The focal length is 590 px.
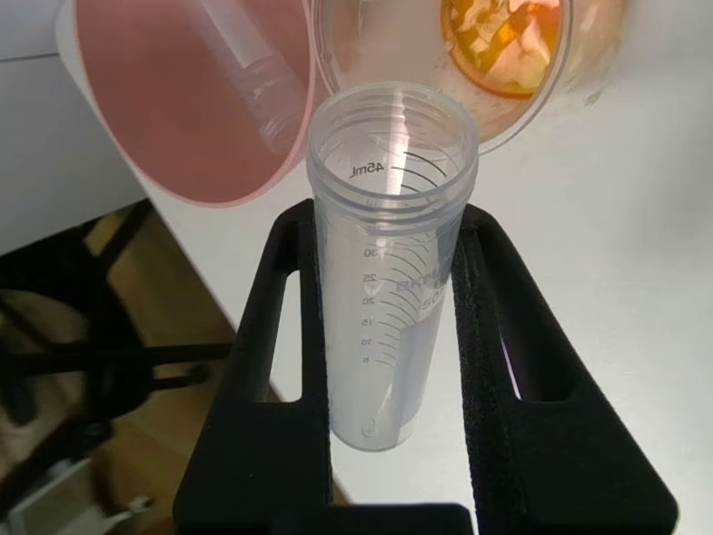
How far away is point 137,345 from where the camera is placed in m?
1.100

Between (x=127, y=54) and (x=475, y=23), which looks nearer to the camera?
(x=475, y=23)

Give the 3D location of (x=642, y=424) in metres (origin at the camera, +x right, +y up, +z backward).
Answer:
(0.141, -0.077, -0.297)

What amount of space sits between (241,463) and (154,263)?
172.6cm

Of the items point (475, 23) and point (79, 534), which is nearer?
point (475, 23)

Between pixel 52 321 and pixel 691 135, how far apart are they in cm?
99.6

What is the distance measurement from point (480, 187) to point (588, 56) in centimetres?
7.7

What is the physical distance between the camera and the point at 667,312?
0.270 metres

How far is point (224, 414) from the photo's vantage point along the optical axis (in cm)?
7.9

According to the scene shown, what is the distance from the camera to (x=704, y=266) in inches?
10.00

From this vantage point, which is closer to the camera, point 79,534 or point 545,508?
point 545,508

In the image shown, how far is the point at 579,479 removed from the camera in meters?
0.070

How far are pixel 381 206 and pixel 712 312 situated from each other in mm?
219

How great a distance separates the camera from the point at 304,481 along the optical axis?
0.071 meters

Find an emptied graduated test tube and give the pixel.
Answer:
(384, 282)

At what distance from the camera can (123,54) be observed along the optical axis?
0.303 meters

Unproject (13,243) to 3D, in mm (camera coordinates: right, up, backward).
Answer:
(-426, 29, -708)

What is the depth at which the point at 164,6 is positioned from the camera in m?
0.307
